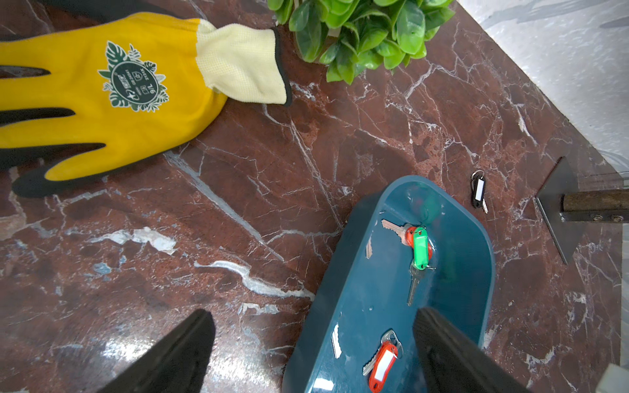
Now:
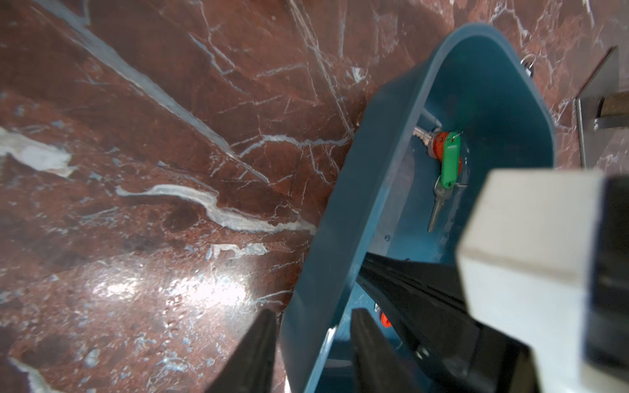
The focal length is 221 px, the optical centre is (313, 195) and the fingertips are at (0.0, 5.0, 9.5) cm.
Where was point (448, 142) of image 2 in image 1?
[416, 234]
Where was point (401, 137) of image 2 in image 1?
[359, 246]
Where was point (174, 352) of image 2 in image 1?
[205, 386]
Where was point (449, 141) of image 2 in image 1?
[417, 233]
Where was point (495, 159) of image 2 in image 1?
[453, 248]
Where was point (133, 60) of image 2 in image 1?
[217, 191]
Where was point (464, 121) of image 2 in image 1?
[426, 219]
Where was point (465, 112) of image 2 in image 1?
[427, 213]
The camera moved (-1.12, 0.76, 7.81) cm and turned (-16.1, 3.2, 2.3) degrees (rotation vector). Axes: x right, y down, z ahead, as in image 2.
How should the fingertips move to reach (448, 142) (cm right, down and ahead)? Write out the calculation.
In image 1: (416, 234)
Lens distortion: small
With the camera's turn undone = (416, 234) rotated by (16.1, -3.2, -2.3) degrees = (401, 167)
Parallax in x = 401 - 448 = -47 px
Pixels from centre = 401 - 313 = 88 px
Depth = (focal length · move right - pixels from centre · move ahead) / parallax = (221 · (-1.12) - 88 · 7.81) / (-47) = (-247.52 - 687.28) / (-47) = -934.8 / (-47) = 19.9 cm
Right of the camera ≈ 12.2 cm
Down from the camera ≈ -4.5 cm
From the fingertips = (right, down, depth) - fingertips = (12.2, -4.5, 19.9) - (0.0, 5.0, 9.5) = (12.2, -9.5, 10.4) cm
Would the fingertips close on that exact spot? no
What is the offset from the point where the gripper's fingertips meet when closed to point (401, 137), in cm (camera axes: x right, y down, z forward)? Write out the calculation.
In image 1: (359, 246)
Lens distortion: small
With the camera's turn undone = (359, 246) rotated by (16.1, -3.2, -2.3) degrees = (346, 181)
Parallax in x = 346 - 401 = -55 px
Pixels from centre = 346 - 313 = 33 px
Depth = (focal length · move right - pixels from centre · move ahead) / parallax = (221 · (-1.12) - 33 · 7.81) / (-55) = (-247.52 - 257.73) / (-55) = -505.25 / (-55) = 9.2 cm
Right of the camera = (x - centre x) · depth / focal length = (401 - 313) · 9.2 / 221 = 3.7 cm
Down from the camera = (y - centre y) · depth / focal length = (137 - 195) · 9.2 / 221 = -2.4 cm
From the fingertips = (right, down, depth) - fingertips = (3.7, -2.4, 9.2) - (0.0, 5.0, 9.5) = (3.7, -7.4, -0.3) cm
Would the fingertips close on that exact spot? no
